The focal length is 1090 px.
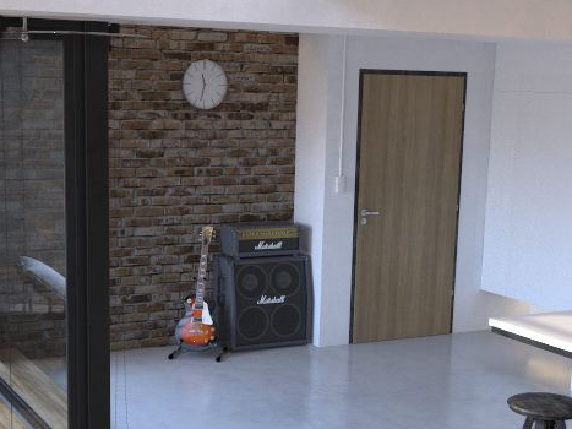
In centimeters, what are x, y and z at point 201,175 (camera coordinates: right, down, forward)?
(-64, -29, 826)

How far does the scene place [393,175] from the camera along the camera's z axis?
8515 millimetres

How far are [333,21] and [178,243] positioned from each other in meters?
3.97

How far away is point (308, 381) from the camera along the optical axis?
741cm

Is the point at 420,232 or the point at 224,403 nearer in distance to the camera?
the point at 224,403

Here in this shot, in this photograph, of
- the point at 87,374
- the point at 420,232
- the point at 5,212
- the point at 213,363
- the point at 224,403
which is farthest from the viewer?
the point at 420,232

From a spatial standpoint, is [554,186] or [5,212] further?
[554,186]

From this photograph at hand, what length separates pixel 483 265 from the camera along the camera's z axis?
9045 mm

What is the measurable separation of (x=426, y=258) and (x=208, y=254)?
5.83 ft

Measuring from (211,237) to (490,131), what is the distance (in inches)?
97.6

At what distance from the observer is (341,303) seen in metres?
8.44

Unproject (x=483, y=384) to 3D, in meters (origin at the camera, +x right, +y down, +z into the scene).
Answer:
(1.37, 1.18, 7.46)

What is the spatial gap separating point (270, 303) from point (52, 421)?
3601 millimetres

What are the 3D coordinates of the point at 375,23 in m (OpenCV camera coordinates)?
(0.37, -0.79, 4.62)

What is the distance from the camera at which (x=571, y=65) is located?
318 inches

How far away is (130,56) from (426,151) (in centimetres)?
243

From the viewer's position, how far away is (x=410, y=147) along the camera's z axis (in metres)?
8.56

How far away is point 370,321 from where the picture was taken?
8580 millimetres

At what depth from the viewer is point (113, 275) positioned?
802cm

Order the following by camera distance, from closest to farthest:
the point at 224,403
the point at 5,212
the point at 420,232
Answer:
the point at 5,212 → the point at 224,403 → the point at 420,232

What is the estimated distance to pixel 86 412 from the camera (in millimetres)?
4774

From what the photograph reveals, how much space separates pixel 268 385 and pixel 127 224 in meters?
1.67
